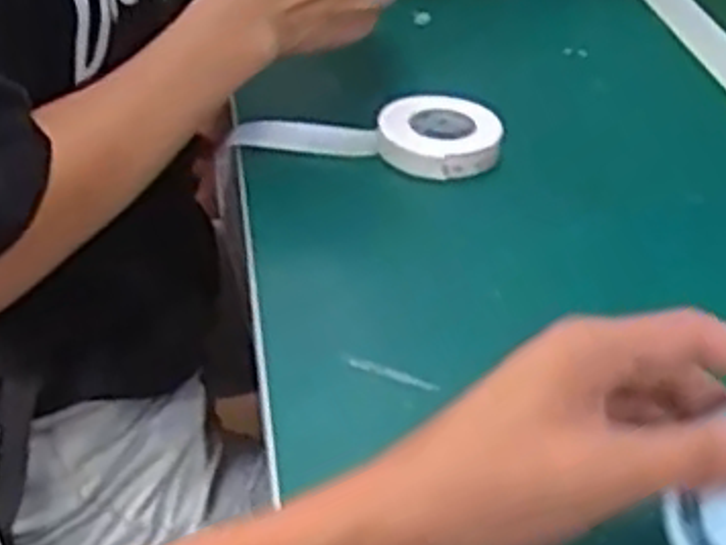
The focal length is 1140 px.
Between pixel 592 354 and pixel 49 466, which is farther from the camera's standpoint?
pixel 49 466

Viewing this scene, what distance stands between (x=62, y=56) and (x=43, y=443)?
0.244 m

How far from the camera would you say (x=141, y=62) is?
0.610m

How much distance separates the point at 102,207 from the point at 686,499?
13.50 inches

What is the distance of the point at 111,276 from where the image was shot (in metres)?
0.773

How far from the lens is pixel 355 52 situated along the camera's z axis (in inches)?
33.94

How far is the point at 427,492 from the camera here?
365mm

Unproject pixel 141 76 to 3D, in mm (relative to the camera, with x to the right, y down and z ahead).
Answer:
(-118, -105, 609)

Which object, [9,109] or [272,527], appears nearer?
[272,527]

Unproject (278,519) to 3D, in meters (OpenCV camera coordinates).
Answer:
(-0.027, 0.079, 0.370)

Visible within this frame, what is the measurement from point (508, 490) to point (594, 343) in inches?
2.49

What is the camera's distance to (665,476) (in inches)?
14.32

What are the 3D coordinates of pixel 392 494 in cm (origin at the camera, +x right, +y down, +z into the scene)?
(1.0, 7.1, 36.6)

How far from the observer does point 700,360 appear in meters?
0.406

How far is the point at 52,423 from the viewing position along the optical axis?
2.319 feet

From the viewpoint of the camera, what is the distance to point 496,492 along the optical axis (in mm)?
362

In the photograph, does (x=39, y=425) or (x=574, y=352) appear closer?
(x=574, y=352)

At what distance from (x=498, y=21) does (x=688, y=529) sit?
566 millimetres

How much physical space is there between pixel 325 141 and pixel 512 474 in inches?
14.45

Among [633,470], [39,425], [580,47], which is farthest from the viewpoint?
[580,47]

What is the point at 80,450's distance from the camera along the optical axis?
71.8 centimetres

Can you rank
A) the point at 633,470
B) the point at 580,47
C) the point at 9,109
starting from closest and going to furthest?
1. the point at 633,470
2. the point at 9,109
3. the point at 580,47

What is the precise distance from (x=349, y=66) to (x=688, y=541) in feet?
1.787
